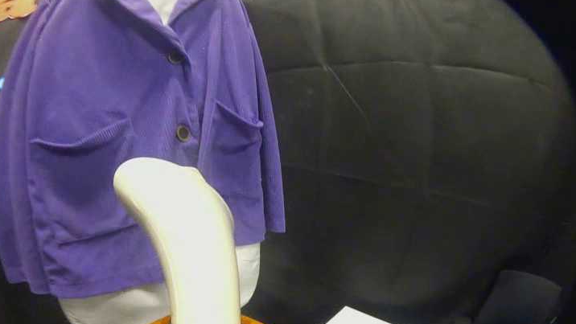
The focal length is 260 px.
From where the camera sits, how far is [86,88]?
226 mm

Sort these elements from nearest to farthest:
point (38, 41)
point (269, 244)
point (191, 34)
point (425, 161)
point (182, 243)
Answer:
point (182, 243) → point (38, 41) → point (191, 34) → point (425, 161) → point (269, 244)

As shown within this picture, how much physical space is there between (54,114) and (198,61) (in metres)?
0.204

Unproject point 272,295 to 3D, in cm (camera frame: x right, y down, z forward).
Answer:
(-2.9, 55.0, 84.9)

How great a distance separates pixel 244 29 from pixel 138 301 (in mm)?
500

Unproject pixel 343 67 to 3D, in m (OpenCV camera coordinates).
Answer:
(0.185, -0.326, 0.741)

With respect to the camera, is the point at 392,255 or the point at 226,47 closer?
the point at 226,47

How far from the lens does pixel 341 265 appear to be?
72.4 centimetres

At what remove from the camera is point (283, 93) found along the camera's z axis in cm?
87.2

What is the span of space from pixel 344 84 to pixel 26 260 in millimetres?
832

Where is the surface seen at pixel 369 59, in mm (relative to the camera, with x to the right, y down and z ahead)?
(256, -342, 689)

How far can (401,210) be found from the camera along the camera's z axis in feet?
2.102

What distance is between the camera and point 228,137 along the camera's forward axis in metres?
0.342

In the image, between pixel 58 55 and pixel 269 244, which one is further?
pixel 269 244

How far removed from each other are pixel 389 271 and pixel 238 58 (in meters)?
0.684

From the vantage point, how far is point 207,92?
0.326 metres

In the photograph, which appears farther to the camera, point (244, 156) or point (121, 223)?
point (244, 156)

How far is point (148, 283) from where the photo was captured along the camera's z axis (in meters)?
0.256

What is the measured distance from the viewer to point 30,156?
0.181 meters

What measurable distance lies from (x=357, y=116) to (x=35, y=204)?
0.730m

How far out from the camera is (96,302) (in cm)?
21.4

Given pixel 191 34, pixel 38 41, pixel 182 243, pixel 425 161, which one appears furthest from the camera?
pixel 425 161

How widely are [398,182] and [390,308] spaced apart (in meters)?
0.408
